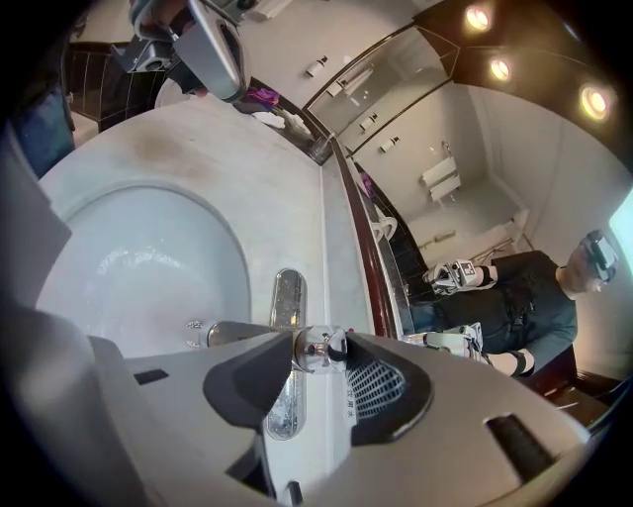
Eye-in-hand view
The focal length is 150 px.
Measured from the camera, the farther of point (235, 213) and point (284, 123) is point (284, 123).
Measured from the camera, the farther of point (231, 338) and point (413, 167) is point (413, 167).
Measured from the camera, the farther of point (332, 189) and point (403, 172) is point (403, 172).
Point (398, 140) is at a depth of 929 mm.
The distance from point (284, 123) to point (231, 338) is 914 mm.
